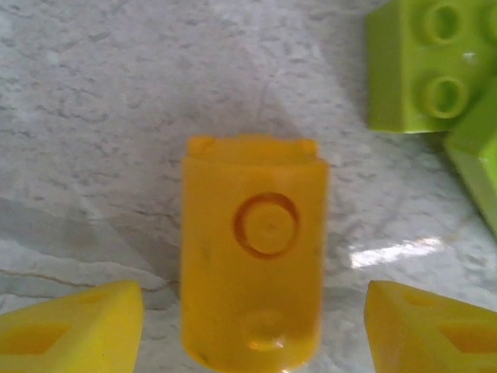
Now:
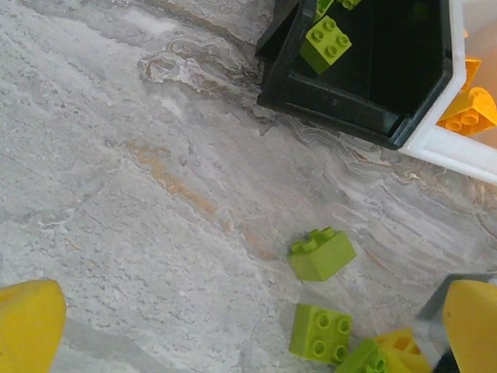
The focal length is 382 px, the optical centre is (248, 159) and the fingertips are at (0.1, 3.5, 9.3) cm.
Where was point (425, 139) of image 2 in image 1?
out of view
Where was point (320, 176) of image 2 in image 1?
out of view
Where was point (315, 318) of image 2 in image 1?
[420, 25]
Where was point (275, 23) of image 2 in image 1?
out of view
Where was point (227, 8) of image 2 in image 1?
out of view
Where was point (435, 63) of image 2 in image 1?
out of view
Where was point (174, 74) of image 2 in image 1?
out of view
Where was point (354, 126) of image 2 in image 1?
out of view
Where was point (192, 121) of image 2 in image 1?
out of view
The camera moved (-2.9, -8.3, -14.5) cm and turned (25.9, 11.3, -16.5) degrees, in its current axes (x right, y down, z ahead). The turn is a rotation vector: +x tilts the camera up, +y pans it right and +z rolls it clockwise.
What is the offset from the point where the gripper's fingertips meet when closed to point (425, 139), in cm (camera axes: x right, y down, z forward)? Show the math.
Match in image 1: out of view, so can't triangulate
Depth ≈ 28.7 cm
Right of the camera = (x - centre x) × depth / focal length = (425 - 248) × 28.7 / 382 = 13.3 cm
Down from the camera = (y - centre y) × depth / focal length = (139 - 159) × 28.7 / 382 = -1.5 cm
From the fingertips = (right, down, depth) - fingertips = (13.3, -1.5, 28.7) - (0.1, 3.5, 9.3) = (13.2, -5.0, 19.4) cm
Would the fingertips close on that exact spot? no
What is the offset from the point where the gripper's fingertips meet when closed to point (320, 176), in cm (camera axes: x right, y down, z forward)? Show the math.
Match in image 1: out of view, so can't triangulate
Depth ≈ 29.3 cm
Right of the camera = (x - centre x) × depth / focal length = (320 - 248) × 29.3 / 382 = 5.5 cm
Down from the camera = (y - centre y) × depth / focal length = (176 - 159) × 29.3 / 382 = 1.3 cm
From the fingertips = (right, down, depth) - fingertips = (5.5, 1.3, 29.3) - (0.1, 3.5, 9.3) = (5.4, -2.2, 20.0) cm
Would the fingertips close on that exact spot? no
